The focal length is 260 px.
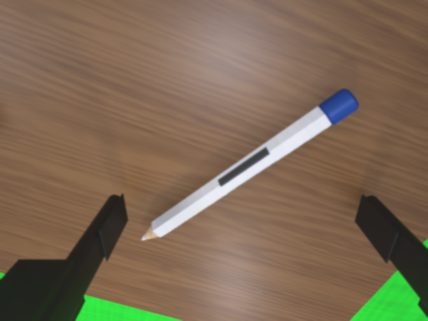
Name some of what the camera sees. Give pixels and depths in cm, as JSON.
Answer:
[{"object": "pencil", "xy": [257, 160], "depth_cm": 10.1}]

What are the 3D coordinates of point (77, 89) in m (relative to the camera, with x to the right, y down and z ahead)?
(-0.054, -0.028, 0.101)

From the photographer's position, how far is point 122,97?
0.102m

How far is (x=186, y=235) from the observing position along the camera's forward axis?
13.1 centimetres

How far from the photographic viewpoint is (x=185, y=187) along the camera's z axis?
11.8 centimetres

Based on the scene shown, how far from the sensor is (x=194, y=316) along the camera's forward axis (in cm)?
15.9

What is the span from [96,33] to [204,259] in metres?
0.114

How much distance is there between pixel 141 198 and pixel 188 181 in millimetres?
25

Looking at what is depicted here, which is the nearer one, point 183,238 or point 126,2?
point 126,2

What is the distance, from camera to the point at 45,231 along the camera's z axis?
134 mm

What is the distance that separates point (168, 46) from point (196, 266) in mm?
110

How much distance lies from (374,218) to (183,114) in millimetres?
86

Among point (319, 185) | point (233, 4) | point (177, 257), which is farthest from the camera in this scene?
point (177, 257)

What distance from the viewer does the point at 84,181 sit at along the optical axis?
0.120 m

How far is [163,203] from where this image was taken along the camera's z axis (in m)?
0.123

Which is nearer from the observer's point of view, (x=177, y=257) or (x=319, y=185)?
(x=319, y=185)

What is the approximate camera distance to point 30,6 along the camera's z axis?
0.089m

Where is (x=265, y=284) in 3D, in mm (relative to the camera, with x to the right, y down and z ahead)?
(29, 69, 143)
